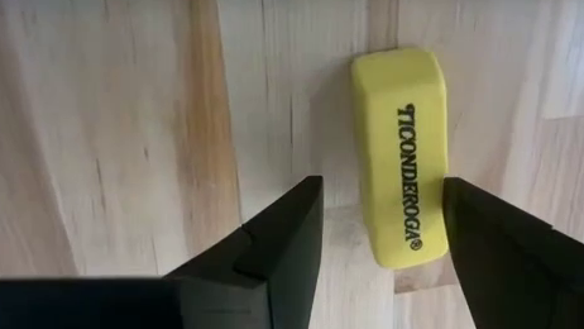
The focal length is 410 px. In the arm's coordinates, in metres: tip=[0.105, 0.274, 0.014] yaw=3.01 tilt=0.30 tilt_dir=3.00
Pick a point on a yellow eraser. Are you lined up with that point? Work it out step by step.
Yellow eraser: pixel (400, 161)
Spot straight below the gripper: (383, 192)
Gap right in the image ≈ 0.004 m
Gap up in the image ≈ 0.010 m
Image right, in the arm's axes = (cos(yaw), sin(yaw)) = (cos(3.01), sin(3.01)) = (-0.991, 0.131)
Image up, in the arm's axes = (-sin(yaw), cos(yaw)) = (-0.131, -0.991)
Move = gap right · image right + gap up · image up = 0.004 · (-0.991, 0.131) + 0.010 · (-0.131, -0.991) = (-0.005, -0.009) m
Goal = tip + move = (0.105, 0.274) + (-0.005, -0.009) = (0.100, 0.265) m
Distance to move = √((-0.005)² + (-0.009)²) = 0.010 m
Lined up (within 0.02 m)? 0.010 < 0.02, so yes
